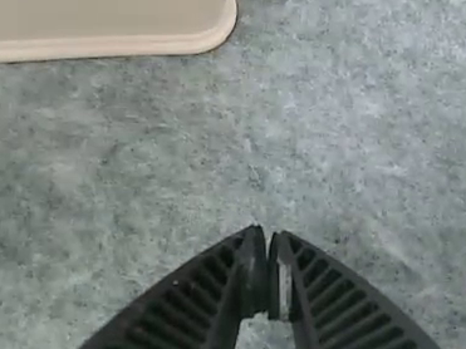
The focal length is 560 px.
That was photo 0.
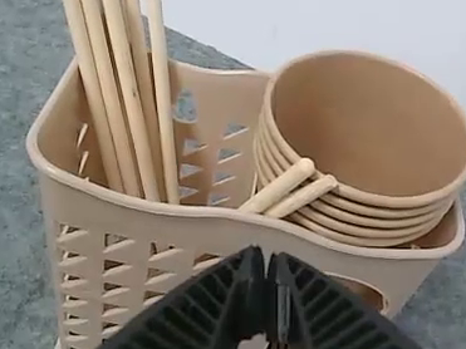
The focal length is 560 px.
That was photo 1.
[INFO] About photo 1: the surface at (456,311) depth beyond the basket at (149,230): 5.1in.
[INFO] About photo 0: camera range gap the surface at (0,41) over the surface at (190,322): 3.1in.
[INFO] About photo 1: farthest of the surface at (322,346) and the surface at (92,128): The surface at (92,128).
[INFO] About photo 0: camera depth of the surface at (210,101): 7.6in.
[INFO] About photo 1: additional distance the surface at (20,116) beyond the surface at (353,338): 11.5in.
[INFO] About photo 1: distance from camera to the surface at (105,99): 9.5in.
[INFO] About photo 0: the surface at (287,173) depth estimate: 7.3in.
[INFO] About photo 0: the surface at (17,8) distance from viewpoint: 6.6in.
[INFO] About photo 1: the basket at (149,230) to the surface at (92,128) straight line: 2.7in.
